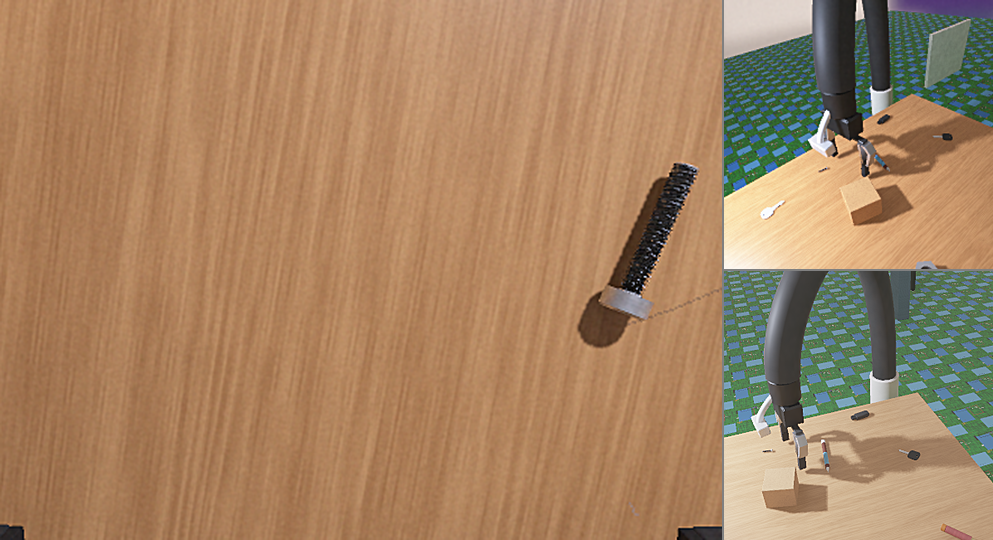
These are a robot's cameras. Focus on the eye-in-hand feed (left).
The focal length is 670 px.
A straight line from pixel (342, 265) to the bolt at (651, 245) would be 4.9 cm long.
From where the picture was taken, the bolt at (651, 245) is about 10.8 cm away.
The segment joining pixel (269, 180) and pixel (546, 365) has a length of 5.6 cm.
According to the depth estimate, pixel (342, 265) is 11.2 cm from the camera.
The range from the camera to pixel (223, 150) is 10.9 cm.
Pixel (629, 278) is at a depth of 11.0 cm.
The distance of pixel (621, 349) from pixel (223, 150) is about 7.4 cm.
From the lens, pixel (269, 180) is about 11.0 cm away.
